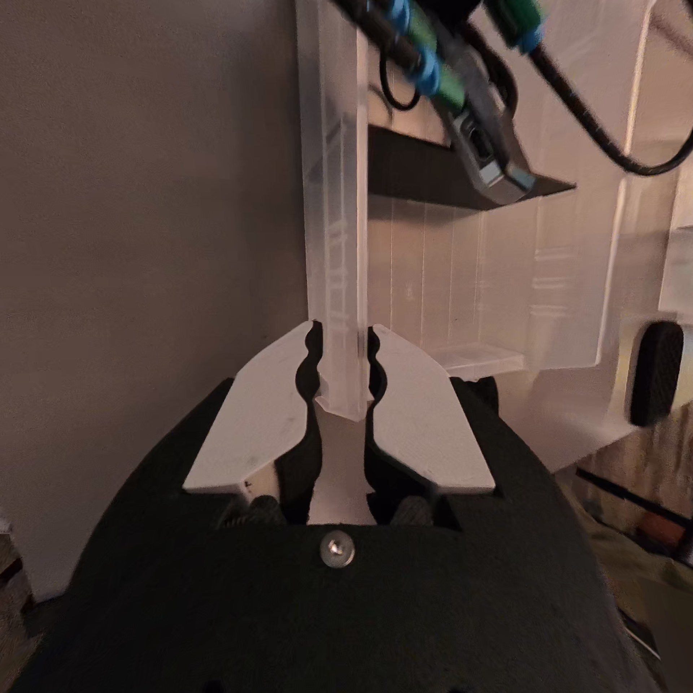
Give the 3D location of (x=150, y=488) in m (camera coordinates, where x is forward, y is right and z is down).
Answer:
(0.063, -0.043, 0.031)

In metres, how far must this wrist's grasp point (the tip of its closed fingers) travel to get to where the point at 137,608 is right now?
0.116

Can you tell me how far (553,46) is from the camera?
0.714 ft

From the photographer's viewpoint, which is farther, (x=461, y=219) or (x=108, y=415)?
(x=461, y=219)

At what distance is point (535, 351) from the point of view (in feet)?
0.843

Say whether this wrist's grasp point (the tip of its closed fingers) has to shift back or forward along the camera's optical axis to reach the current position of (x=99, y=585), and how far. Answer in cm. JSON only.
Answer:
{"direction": "back", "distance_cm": 9.5}

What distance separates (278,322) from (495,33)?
0.287m

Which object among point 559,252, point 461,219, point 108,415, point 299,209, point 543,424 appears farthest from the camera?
point 543,424

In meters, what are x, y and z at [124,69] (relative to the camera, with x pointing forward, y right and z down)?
(0.153, -0.117, -0.145)

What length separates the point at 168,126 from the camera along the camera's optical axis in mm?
165

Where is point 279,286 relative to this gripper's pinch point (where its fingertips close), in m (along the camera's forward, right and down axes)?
(0.062, -0.047, -0.034)

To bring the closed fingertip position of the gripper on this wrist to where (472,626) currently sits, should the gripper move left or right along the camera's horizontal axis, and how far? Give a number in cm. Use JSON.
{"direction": "right", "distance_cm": 1.9}

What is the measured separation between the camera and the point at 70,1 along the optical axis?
0.140 m

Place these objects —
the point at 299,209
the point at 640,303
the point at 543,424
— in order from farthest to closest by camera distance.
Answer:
the point at 640,303, the point at 543,424, the point at 299,209

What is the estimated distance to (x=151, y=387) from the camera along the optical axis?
181 mm

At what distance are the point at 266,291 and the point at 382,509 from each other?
0.736ft

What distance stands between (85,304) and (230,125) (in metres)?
0.135

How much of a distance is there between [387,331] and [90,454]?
0.190 metres

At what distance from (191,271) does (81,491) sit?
0.146m

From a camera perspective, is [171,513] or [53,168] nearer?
[171,513]

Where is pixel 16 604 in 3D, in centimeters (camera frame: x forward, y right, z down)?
(17.5, -19.8, 15.5)

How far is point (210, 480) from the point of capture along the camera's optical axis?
0.065 meters

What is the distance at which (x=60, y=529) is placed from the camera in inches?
6.72

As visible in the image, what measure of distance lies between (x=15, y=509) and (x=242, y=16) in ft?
1.019

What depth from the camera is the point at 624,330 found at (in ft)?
1.496

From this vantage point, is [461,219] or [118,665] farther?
[461,219]

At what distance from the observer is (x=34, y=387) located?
0.511 feet
